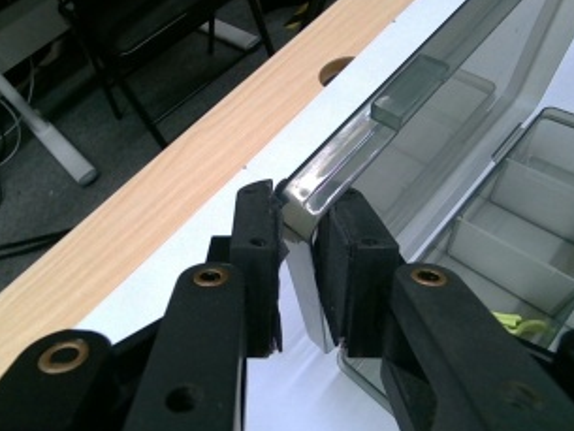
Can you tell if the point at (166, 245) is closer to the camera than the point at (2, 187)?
Yes.

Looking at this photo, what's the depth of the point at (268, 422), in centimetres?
21.9 centimeters.

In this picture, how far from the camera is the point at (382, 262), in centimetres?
8.1 centimeters.

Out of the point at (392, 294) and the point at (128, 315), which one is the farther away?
The point at (128, 315).

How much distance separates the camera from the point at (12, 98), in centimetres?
129.5 centimeters.

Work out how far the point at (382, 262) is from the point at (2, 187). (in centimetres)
159.6 centimeters.

